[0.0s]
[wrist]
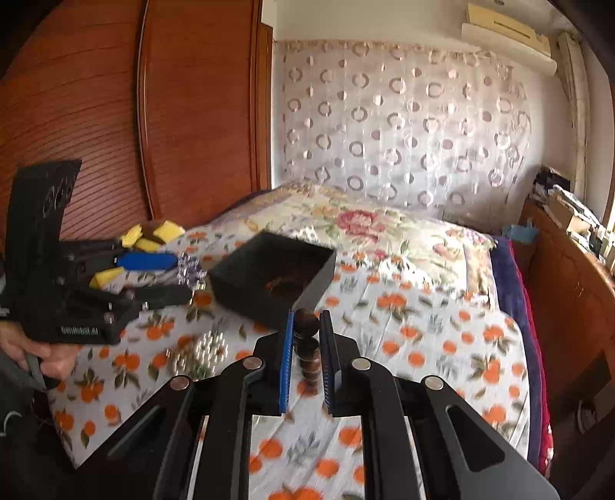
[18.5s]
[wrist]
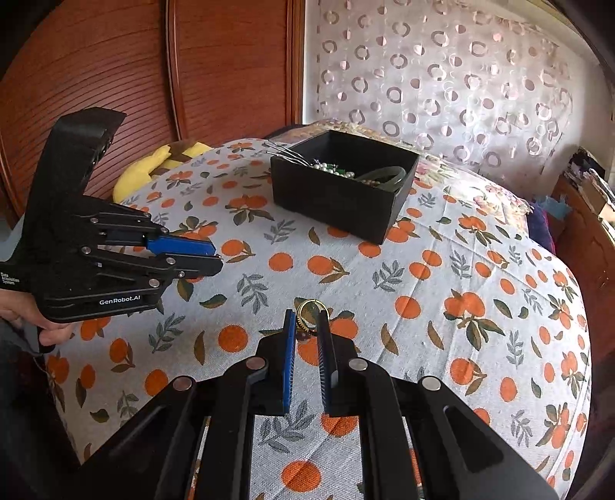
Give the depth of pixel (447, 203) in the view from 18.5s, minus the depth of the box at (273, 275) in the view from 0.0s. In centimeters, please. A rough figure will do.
-10 centimetres
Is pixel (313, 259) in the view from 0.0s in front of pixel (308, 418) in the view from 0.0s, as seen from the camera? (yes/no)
no
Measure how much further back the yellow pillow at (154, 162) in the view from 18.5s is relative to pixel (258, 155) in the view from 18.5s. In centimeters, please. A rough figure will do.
about 11 centimetres
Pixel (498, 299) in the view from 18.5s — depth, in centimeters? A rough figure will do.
about 17 centimetres
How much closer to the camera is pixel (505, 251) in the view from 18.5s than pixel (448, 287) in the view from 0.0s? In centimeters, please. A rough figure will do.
52 centimetres
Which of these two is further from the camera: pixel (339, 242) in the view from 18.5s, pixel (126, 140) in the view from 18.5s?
pixel (126, 140) in the view from 18.5s
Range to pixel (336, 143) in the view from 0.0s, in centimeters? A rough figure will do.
about 197 centimetres
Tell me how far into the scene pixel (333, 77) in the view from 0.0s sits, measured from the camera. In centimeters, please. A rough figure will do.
about 164 centimetres
